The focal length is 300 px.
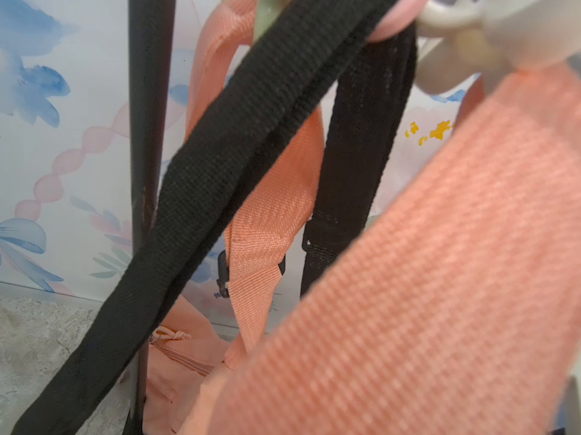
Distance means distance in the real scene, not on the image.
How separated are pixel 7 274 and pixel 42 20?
0.373 meters

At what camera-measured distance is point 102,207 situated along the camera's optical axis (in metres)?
0.374

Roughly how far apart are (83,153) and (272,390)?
0.373m

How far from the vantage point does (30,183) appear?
344mm

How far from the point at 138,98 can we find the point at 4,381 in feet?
1.470

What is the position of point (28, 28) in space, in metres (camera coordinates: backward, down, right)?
(-0.255, -0.156, -0.231)

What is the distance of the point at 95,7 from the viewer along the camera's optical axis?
0.831 ft

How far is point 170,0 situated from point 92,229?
1.246 feet

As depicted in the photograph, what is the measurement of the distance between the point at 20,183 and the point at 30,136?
2.75 inches

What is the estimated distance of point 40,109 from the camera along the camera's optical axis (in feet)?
0.971

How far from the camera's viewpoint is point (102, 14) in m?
0.257

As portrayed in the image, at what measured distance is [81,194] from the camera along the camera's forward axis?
1.181 ft

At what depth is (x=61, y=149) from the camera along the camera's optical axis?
323 mm

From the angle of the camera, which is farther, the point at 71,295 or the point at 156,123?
the point at 71,295

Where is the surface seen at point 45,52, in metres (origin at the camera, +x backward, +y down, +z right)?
(-0.268, -0.143, -0.226)

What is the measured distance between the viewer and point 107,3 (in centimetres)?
25.4

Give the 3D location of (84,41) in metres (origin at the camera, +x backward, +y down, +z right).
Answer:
(-0.267, -0.149, -0.188)

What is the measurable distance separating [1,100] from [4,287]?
11.69 inches

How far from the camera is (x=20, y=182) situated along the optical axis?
0.341m
